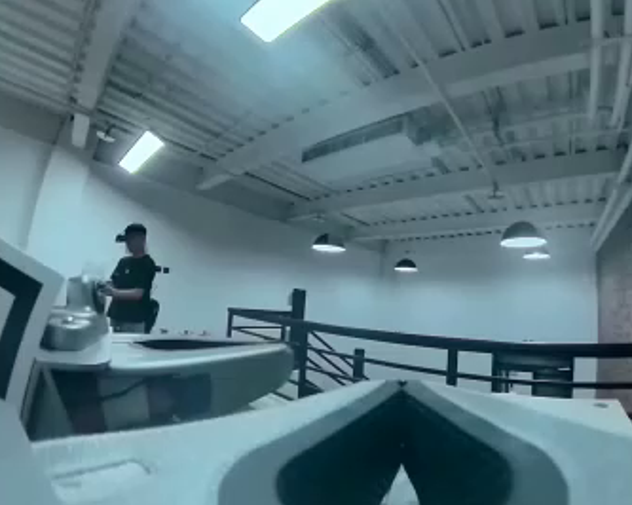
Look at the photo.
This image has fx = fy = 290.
please estimate depth for the spot at pixel (405, 65)
I need it in metres.
about 1.94 m

please estimate depth for the spot at pixel (308, 139)
I need it in metres.
about 2.79 m

please estimate depth for the spot at pixel (519, 105)
I need it in metres.
about 1.95 m

